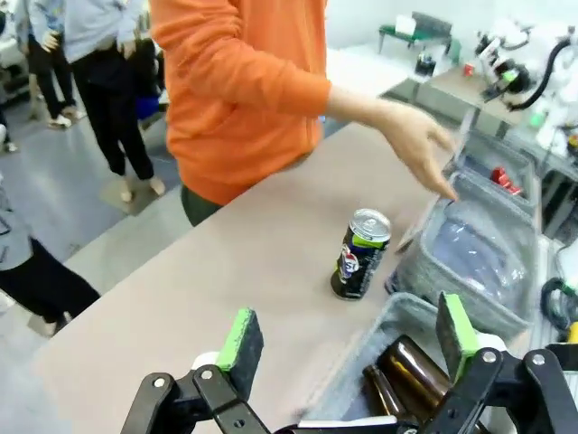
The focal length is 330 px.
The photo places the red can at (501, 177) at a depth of 2 ft.
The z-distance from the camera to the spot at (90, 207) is 6 ft.
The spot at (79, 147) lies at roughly 7 ft from the camera.
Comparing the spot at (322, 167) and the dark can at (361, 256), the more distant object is the spot at (322, 167).
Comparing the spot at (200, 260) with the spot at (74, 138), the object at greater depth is the spot at (74, 138).
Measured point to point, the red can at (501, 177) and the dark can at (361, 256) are 2 ft apart.
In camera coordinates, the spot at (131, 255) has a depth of 5 ft.
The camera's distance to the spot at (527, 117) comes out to 6 ft.
